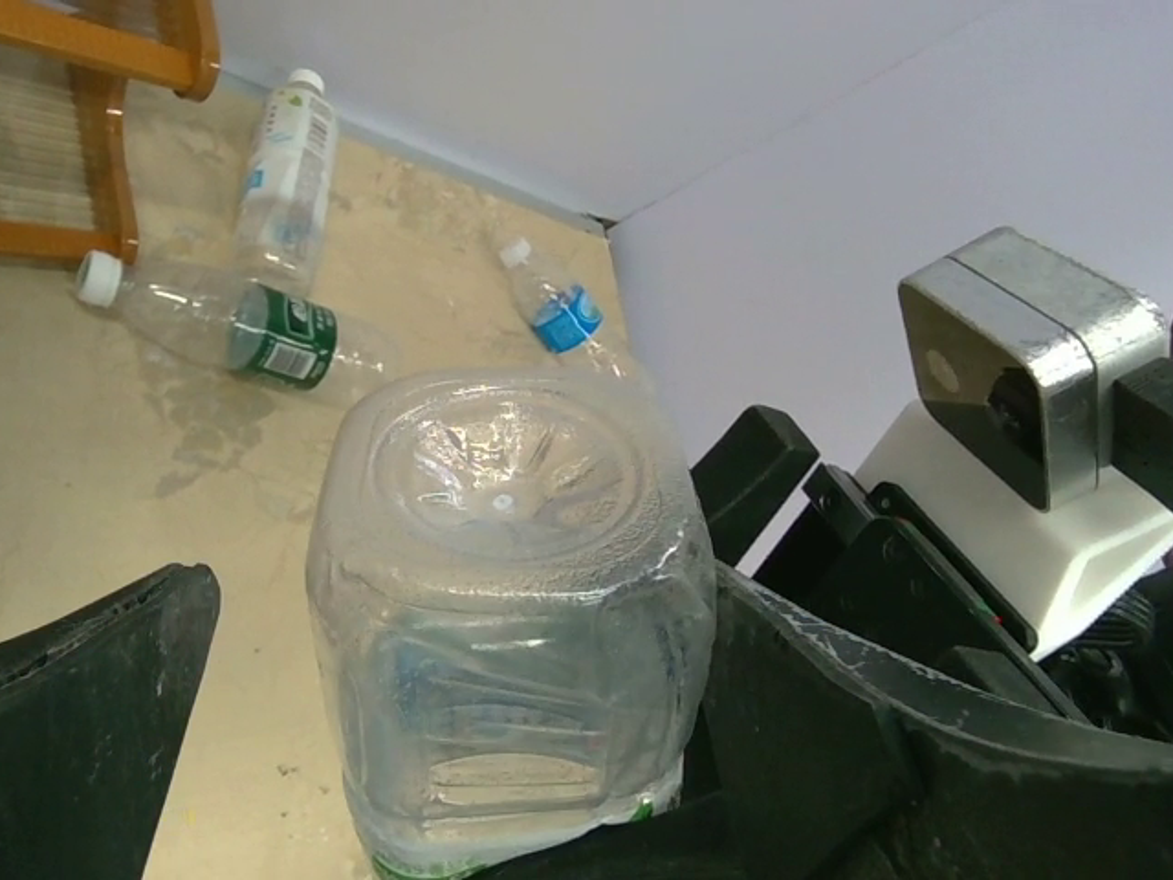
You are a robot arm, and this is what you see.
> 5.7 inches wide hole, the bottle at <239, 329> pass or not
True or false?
true
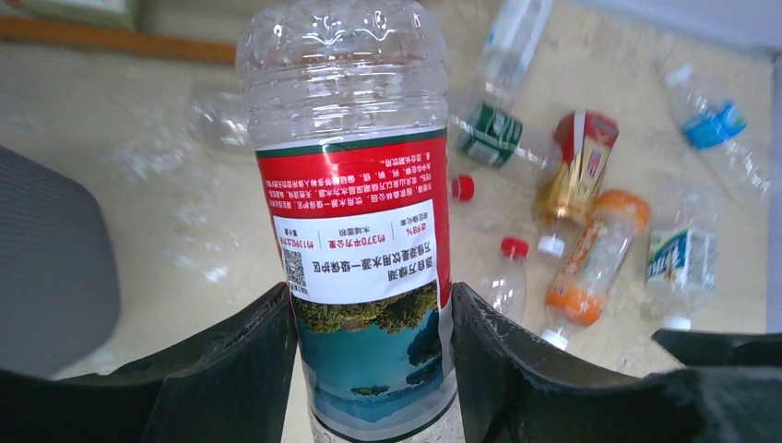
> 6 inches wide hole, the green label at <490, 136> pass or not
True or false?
true
